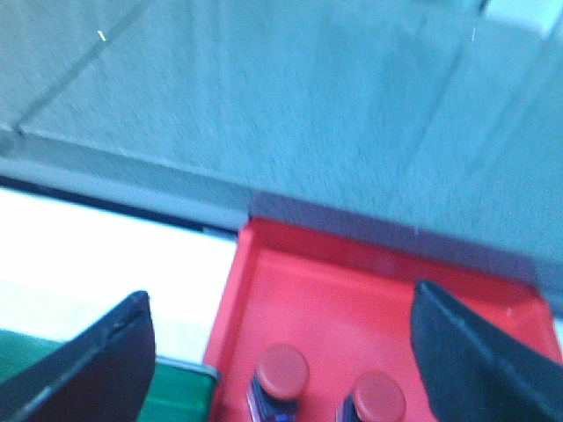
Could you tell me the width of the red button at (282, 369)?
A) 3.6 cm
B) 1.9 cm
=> A)
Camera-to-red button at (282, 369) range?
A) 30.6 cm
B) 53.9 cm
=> A)
